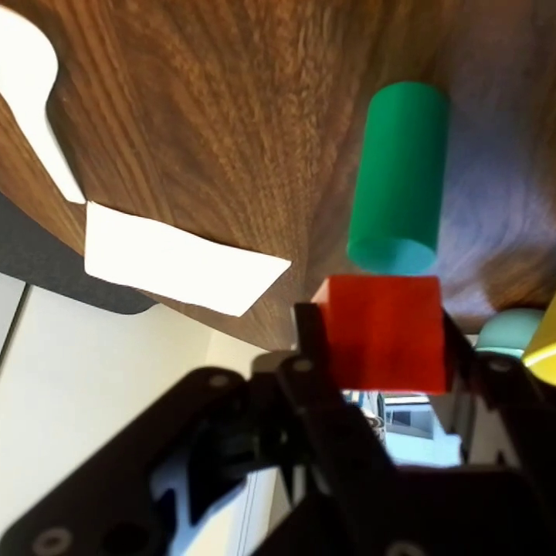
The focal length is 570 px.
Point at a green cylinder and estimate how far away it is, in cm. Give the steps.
Pixel: (401, 170)
Edge pixels: (357, 174), (442, 183)
Apparent size = √((442 - 357)² + (183 - 174)²) = 85 px
True size ≈ 2.7 cm
Distance = focal length · true size / apparent size = 570 · 2.7 / 85 = 18.1 cm
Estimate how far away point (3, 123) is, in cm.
26.3
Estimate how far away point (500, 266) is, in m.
0.305
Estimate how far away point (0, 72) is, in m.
0.214
